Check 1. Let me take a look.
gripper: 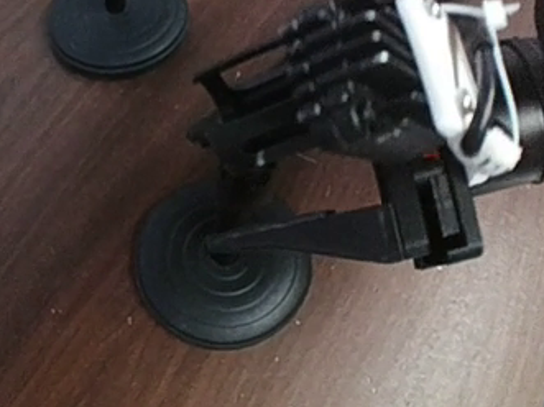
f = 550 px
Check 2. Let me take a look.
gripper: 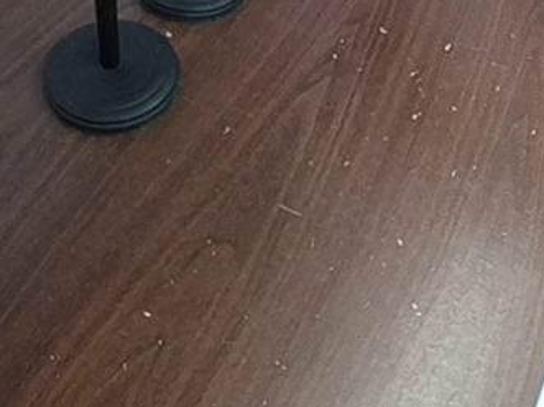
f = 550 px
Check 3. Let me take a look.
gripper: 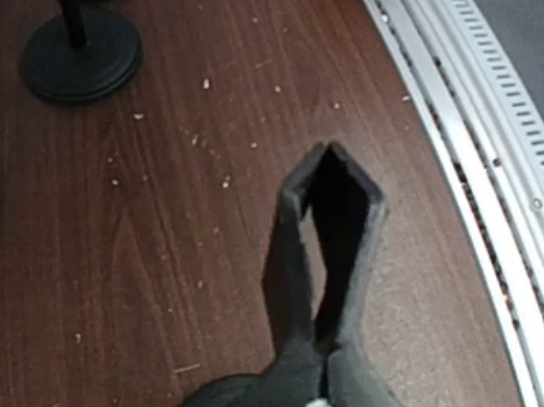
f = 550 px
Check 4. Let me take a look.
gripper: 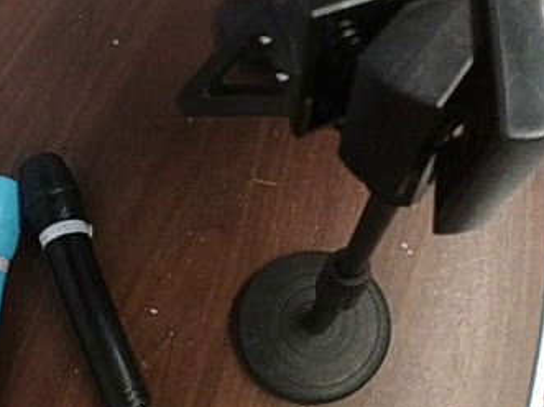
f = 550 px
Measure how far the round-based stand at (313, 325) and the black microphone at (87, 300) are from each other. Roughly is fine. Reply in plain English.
Around 0.15 m, point to point.
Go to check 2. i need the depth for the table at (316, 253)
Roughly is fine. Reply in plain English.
The camera is 0.40 m from the table at (316, 253).
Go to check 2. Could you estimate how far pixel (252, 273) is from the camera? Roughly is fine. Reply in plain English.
Around 0.39 m.
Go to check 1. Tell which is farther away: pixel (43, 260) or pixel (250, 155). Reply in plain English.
pixel (43, 260)
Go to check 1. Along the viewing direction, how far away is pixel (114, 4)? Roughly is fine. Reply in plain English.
Its depth is about 0.39 m.
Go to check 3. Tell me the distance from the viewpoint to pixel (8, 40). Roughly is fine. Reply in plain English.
Somewhere near 0.50 m.
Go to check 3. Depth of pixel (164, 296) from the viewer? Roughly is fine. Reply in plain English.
Close to 0.40 m.
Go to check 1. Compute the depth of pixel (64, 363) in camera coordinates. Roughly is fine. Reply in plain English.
Estimated at 0.32 m.
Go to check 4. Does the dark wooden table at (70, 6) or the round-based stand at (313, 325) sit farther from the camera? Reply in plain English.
That would be the dark wooden table.
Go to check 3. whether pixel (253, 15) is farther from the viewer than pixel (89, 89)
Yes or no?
Yes.
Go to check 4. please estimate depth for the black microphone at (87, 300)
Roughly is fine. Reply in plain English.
Depth: 0.35 m.
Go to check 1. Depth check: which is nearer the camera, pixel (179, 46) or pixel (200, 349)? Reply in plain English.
Pixel (200, 349) is the nearer one.
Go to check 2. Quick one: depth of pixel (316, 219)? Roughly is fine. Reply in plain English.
0.42 m or so.
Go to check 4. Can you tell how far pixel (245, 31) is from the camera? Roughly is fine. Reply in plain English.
Close to 0.28 m.
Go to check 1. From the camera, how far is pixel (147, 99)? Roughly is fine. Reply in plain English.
0.40 m.
